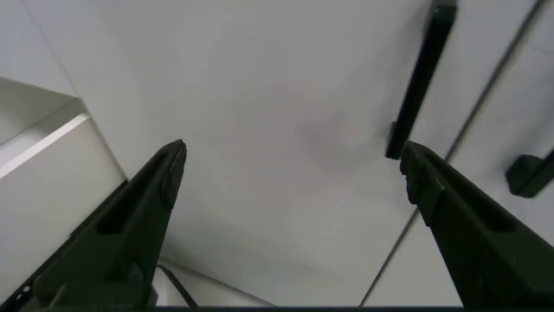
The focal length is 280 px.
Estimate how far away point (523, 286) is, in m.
0.061
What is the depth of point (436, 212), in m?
0.098
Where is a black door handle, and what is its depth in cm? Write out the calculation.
Pixel: (530, 174)
Opposite edges: (528, 155), (536, 194)
Span in the image = sqrt((536 - 528)**2 + (194 - 155)**2) = 40 px
Real span ~ 2.3 cm
Depth = focal length * real span / span in the image = 280 * 2.3 / 40 = 16.1 cm
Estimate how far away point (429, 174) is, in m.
0.102
